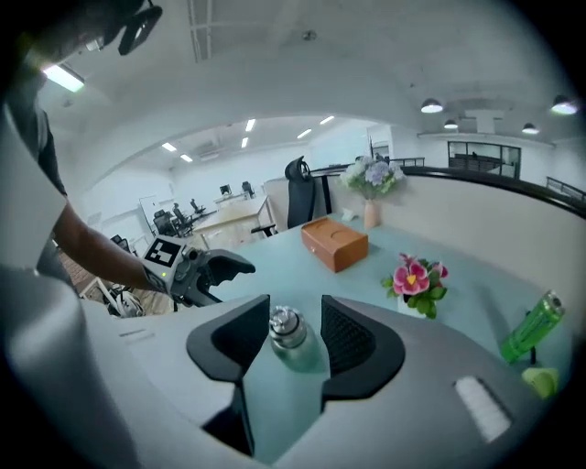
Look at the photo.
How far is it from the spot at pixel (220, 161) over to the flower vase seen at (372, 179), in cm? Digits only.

550.8

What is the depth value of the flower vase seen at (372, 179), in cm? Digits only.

45.8

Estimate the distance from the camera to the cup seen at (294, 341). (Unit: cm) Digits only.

15.8

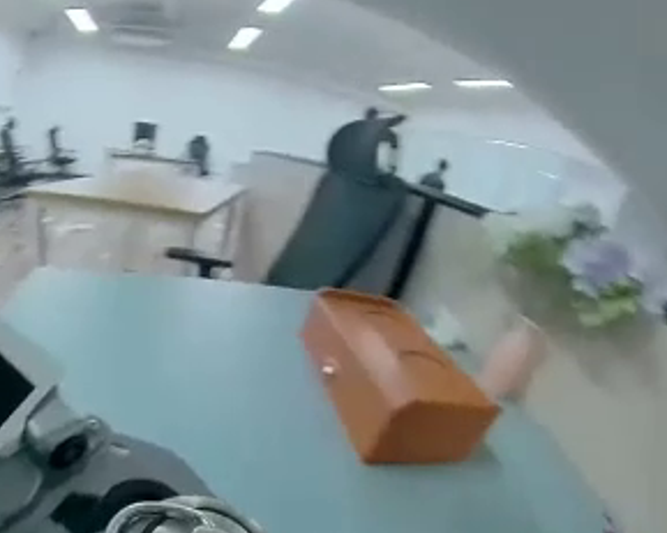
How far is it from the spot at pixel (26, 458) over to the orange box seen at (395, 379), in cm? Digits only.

32.2

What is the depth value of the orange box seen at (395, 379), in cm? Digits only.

34.5

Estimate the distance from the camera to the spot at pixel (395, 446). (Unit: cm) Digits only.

32.3

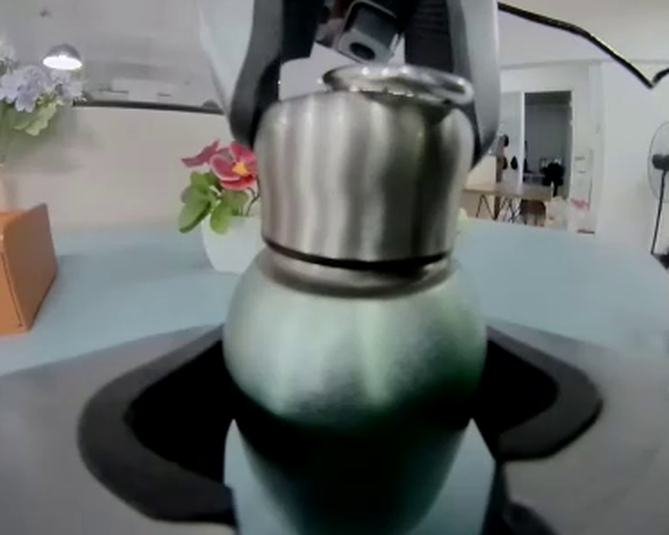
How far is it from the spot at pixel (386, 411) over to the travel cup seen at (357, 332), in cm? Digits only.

2.5

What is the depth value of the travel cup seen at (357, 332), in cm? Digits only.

7.0

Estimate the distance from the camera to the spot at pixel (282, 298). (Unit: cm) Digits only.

7.5

